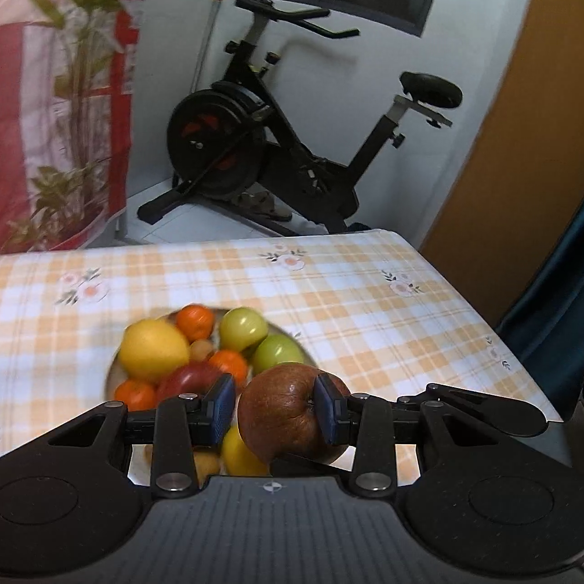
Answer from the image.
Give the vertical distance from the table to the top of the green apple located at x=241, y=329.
47 mm.

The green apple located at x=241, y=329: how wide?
46 mm.

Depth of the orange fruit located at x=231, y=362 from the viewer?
288 mm.

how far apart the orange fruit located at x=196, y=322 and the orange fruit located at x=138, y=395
92 mm.

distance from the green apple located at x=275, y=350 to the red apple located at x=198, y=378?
85 mm.

